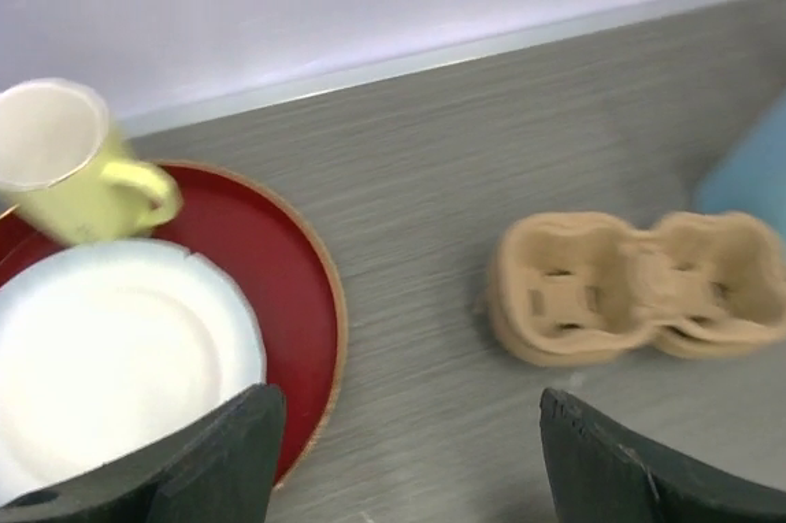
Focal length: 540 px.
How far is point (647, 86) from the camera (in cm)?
52.4
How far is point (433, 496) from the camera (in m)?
0.385
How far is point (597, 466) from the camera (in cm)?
10.3
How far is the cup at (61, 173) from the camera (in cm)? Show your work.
True size ~ 8.2 cm
Edge pixels: (19, 211), (116, 126)
Size in the image = sqrt((116 - 19)**2 + (211 - 126)**2) = 129 px
Depth = focal length * true size / size in the image = 540 * 8.2 / 129 = 34.3 cm
